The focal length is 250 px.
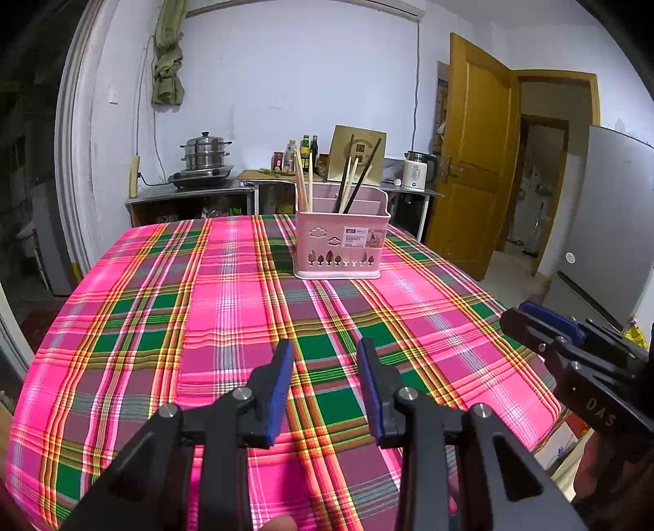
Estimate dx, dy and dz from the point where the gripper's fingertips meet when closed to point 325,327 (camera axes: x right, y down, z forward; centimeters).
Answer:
(0.3, 2.3, 17.5)

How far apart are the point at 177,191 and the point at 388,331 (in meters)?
1.263

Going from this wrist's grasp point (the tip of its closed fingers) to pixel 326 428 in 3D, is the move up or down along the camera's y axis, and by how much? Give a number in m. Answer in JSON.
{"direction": "down", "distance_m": 0.092}

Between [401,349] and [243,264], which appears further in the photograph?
[243,264]

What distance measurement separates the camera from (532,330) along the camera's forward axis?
110 mm

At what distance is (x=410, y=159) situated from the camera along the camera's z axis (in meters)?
1.298

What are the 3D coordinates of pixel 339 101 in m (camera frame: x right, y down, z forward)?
(0.108, -1.220, 1.392)

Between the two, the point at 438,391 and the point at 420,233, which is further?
the point at 420,233

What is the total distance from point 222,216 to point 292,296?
1053 mm

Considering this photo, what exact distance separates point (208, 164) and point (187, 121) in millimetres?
504

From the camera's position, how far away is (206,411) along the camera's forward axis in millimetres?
67

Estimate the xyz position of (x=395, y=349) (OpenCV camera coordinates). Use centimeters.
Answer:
(8.4, 8.1, 27.9)

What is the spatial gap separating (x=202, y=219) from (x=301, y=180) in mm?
401

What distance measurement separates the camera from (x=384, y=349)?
0.915 feet

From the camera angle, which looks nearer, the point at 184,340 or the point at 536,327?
the point at 536,327

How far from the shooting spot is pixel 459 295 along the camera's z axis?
391 millimetres

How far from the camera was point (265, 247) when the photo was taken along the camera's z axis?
500 millimetres

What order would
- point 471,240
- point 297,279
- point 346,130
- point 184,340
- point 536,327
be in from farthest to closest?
point 471,240 → point 346,130 → point 297,279 → point 184,340 → point 536,327

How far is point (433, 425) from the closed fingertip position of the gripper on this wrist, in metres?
0.079

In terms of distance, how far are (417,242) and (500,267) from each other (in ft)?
8.254

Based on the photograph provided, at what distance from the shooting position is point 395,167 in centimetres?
148.7

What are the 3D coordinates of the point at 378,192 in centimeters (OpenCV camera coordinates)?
(9.7, -15.6, 41.9)

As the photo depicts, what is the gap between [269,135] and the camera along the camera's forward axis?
4.714 ft

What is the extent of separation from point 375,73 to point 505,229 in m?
2.622

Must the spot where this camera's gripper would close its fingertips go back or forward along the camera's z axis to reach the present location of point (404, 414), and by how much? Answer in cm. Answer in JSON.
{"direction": "back", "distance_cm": 6.2}

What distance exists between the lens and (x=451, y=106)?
1.160m

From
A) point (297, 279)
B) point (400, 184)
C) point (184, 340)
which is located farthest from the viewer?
point (400, 184)
